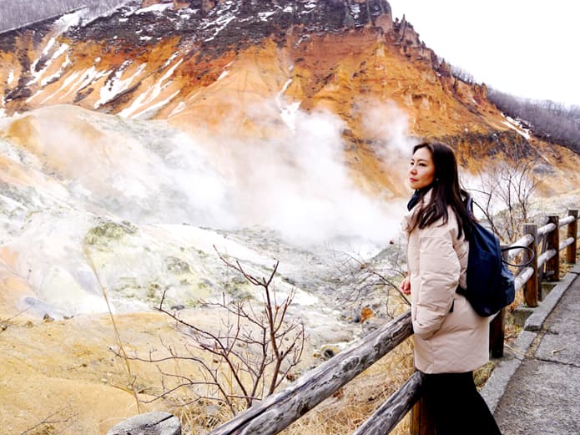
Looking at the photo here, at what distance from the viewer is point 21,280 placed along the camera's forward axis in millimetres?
11065

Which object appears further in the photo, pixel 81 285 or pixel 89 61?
pixel 89 61

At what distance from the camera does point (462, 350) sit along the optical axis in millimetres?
2173

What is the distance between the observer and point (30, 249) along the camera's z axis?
40.4 ft

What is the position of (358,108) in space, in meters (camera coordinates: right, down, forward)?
(6.11, -9.78, 38.16)

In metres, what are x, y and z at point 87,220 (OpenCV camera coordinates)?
(-7.24, 0.09, 14.33)

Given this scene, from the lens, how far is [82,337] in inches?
326

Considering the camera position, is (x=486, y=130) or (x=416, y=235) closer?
(x=416, y=235)

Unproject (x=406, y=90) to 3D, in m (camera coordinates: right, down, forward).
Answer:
(10.65, -11.72, 39.45)

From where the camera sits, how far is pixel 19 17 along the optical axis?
5953cm

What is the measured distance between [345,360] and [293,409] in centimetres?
50

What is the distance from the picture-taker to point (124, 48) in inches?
1768

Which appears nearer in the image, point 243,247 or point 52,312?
point 52,312

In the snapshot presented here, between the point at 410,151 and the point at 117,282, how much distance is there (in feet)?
90.4

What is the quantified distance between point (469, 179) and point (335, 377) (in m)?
37.4

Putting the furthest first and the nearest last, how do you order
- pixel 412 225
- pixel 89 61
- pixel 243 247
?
pixel 89 61 > pixel 243 247 > pixel 412 225

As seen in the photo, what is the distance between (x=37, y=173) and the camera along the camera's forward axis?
21.8 meters

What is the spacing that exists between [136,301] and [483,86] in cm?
4985

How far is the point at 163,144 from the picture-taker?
2885 cm

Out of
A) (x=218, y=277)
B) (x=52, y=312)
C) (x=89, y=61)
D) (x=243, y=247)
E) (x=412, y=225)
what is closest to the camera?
(x=412, y=225)

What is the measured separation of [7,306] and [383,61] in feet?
128

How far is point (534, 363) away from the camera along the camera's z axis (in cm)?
405

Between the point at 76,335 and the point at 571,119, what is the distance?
94.0m
